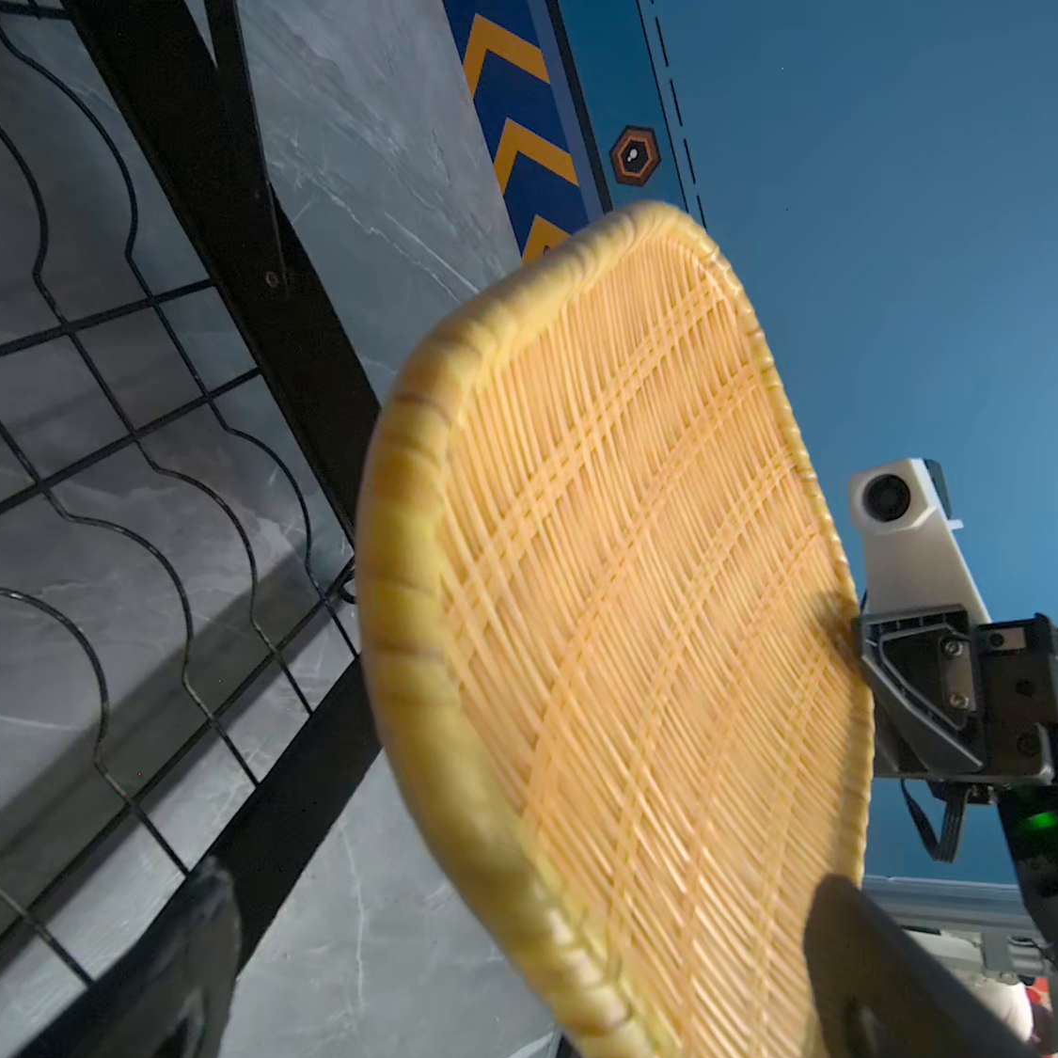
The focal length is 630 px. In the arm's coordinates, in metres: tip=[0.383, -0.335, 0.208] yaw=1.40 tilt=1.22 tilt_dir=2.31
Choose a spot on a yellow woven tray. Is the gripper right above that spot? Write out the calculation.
Yellow woven tray: pixel (603, 577)
Where the gripper would land: (495, 909)
Error right in the picture ≈ 0.052 m
Error up in the picture ≈ 0.067 m
Picture right, in the arm's axes = (cos(yaw), sin(yaw)) = (cos(1.40), sin(1.40)) = (0.170, 0.985)
Picture up, in the arm's axes = (-sin(yaw), cos(yaw)) = (-0.985, 0.170)
Move = error right × picture right + error up × picture up = 0.052 × (0.170, 0.985) + 0.067 × (-0.985, 0.170) = (-0.057, 0.063) m
Target = tip + move = (0.383, -0.335) + (-0.057, 0.063) = (0.326, -0.272) m
Distance to move = √((-0.057)² + 0.063²) = 0.085 m
Lined up (within 0.02 m)? 0.085 ≥ 0.02, so no
